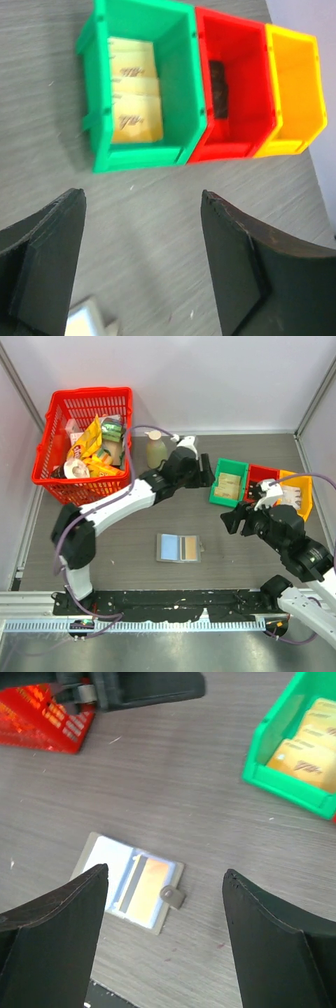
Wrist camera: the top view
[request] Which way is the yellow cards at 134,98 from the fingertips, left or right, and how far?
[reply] 1.3 centimeters left
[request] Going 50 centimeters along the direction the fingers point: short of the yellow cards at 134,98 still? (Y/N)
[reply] N
